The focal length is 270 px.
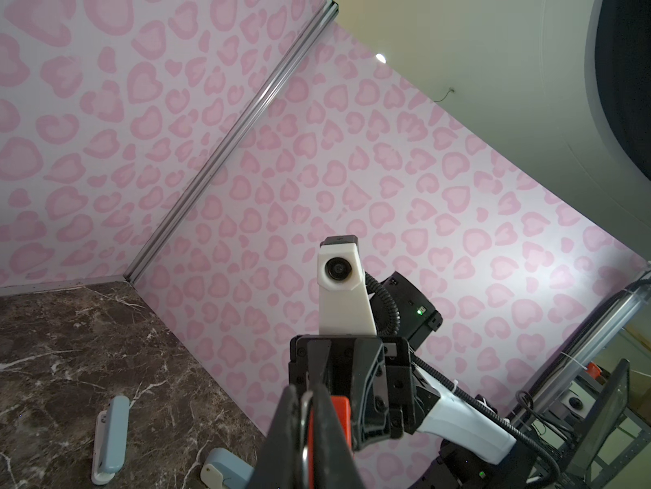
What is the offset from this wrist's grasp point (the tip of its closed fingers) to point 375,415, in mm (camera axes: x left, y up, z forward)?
(-45, -66, 110)

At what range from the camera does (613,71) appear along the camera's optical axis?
170.9cm

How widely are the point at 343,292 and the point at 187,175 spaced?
0.69m

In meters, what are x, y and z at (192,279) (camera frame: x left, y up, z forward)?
(0.412, -0.101, 0.810)

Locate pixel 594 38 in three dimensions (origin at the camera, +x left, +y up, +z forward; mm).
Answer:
(-1383, 996, 1542)

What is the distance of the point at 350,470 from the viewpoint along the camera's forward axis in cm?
6.1

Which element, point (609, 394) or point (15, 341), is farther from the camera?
point (609, 394)

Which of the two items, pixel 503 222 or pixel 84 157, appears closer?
pixel 84 157

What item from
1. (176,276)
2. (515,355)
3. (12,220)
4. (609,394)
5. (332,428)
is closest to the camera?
(332,428)

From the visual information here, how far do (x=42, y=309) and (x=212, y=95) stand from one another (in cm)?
55.9

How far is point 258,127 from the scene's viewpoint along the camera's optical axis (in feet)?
2.62

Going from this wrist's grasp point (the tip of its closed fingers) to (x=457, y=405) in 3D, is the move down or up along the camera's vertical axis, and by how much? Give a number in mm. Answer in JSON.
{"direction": "down", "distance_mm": 137}

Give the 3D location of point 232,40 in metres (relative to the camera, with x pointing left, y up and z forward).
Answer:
(0.208, 0.423, 0.590)

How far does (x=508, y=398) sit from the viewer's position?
744mm

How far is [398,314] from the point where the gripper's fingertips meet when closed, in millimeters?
218

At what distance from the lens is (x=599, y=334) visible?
70.6 centimetres

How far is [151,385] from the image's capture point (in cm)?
55.8

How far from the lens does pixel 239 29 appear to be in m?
0.59

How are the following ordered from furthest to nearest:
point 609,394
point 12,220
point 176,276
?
point 176,276 > point 609,394 > point 12,220

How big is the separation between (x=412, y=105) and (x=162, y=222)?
2.581 feet

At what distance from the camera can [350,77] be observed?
78.7 centimetres

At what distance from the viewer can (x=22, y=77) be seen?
336mm

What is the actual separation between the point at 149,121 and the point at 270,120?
344 mm

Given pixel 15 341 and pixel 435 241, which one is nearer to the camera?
pixel 15 341

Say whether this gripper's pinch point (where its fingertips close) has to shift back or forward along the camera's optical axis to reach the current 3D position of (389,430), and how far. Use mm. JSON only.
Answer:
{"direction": "forward", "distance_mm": 109}

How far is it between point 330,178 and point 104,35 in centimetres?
54.5

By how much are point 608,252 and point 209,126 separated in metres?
1.05
